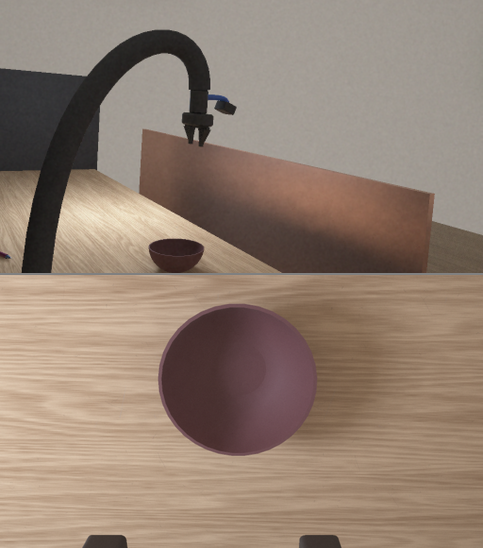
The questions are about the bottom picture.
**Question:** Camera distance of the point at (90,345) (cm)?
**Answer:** roughly 39.9 cm

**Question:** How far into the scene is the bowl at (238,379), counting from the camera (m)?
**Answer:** roughly 0.406 m

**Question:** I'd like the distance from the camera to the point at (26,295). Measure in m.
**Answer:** roughly 0.383 m

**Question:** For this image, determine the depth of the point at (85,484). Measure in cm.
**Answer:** roughly 45.5 cm

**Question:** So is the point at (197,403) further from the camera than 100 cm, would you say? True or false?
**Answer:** false

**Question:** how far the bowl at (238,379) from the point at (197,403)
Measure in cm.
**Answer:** roughly 4.6 cm

